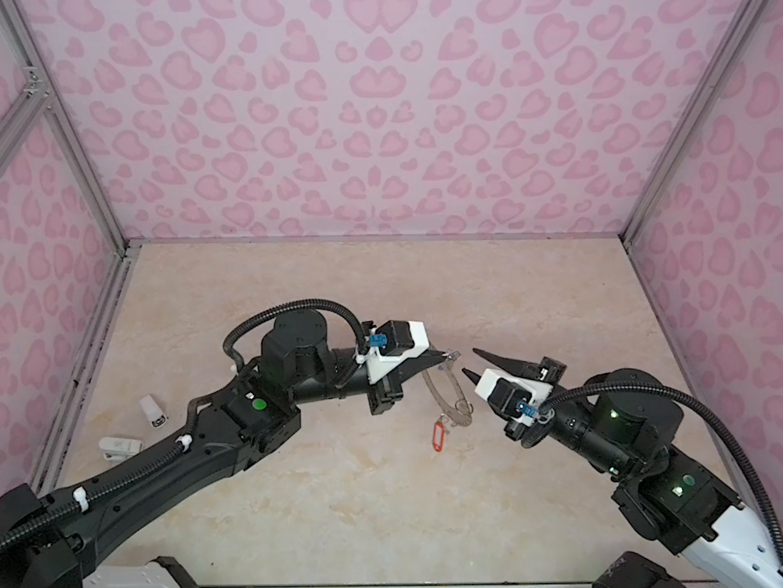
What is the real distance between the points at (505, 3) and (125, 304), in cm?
92.7
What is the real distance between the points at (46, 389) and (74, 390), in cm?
5.3
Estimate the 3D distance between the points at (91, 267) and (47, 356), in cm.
23.4
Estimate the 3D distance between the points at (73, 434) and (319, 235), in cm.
65.2
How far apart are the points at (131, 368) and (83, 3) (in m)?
0.640
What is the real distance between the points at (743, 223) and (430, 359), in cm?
68.9
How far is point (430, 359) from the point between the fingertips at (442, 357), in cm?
2.8
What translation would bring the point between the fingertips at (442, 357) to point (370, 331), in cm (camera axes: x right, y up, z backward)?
-9.1, 3.5, 2.5
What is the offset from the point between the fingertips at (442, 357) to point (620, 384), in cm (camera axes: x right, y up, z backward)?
15.0, -0.7, 14.0
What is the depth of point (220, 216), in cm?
122.0
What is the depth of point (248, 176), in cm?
113.9
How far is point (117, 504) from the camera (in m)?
0.451
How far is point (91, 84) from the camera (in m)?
0.974
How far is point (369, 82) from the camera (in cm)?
98.4
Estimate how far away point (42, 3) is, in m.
0.865
